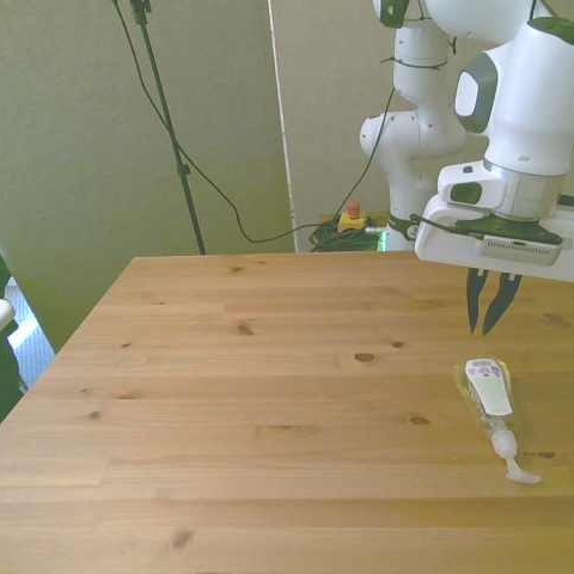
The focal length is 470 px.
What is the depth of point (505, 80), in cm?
45.5
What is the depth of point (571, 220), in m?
0.504
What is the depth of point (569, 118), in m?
0.434
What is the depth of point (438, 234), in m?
0.537
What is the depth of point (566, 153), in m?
0.461
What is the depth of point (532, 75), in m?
0.425
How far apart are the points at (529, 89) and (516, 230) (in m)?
0.150
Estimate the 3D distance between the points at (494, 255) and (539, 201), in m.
0.084
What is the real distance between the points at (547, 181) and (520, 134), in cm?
5.4
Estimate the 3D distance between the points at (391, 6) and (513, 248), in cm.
50.1
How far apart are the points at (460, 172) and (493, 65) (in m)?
0.111
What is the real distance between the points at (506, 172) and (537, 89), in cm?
8.0
